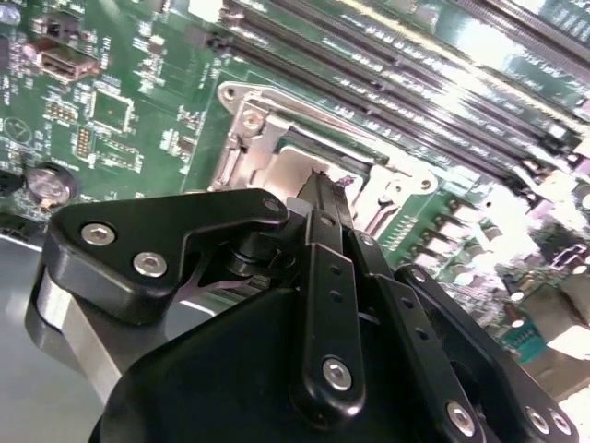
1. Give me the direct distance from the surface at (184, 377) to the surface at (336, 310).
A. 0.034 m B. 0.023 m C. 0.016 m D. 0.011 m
A
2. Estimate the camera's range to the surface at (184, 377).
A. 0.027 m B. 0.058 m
B
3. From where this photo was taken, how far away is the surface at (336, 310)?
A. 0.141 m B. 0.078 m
B
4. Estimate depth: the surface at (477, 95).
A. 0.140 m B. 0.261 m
A
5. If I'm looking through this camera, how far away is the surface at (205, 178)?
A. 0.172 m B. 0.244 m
A
